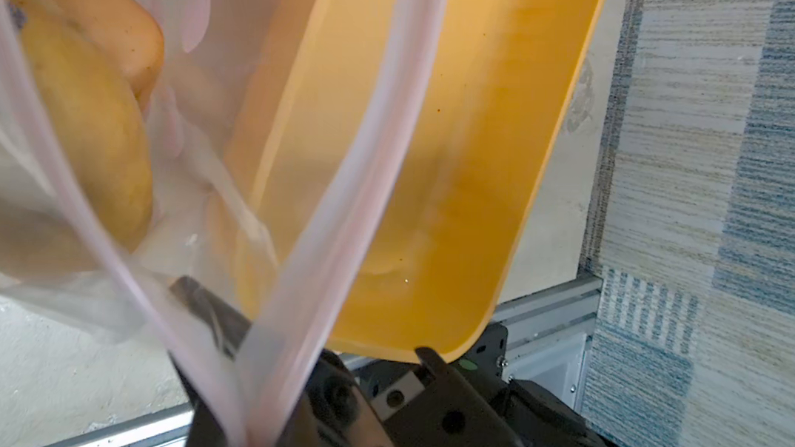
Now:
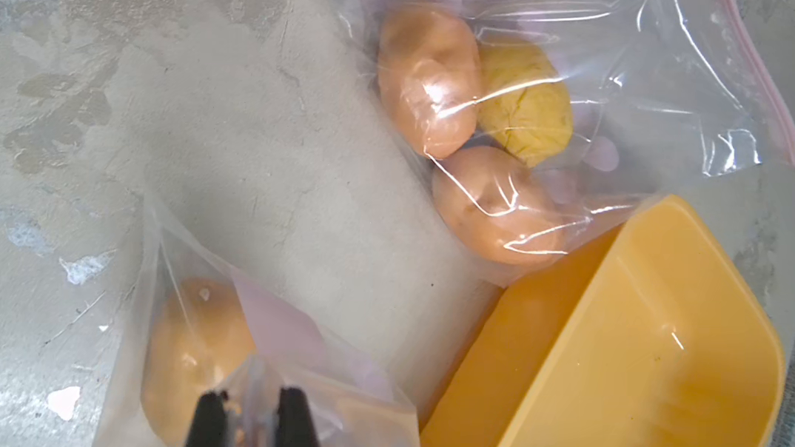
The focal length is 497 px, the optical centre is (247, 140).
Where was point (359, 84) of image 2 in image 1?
out of view
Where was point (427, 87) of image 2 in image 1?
out of view
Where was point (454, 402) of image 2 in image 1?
[272, 34]
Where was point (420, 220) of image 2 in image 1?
out of view
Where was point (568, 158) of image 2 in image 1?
out of view
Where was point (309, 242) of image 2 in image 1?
out of view
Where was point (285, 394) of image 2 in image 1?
on the gripper
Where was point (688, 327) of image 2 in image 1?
out of view
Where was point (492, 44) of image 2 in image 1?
out of view
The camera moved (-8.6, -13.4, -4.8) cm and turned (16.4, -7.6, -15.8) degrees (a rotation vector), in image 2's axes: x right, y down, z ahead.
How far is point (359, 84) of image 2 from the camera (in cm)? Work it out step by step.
Match in image 1: out of view, so can't triangulate
Depth ≈ 33.8 cm
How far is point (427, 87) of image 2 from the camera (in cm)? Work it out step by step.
Match in image 1: out of view, so can't triangulate
Depth ≈ 29.1 cm
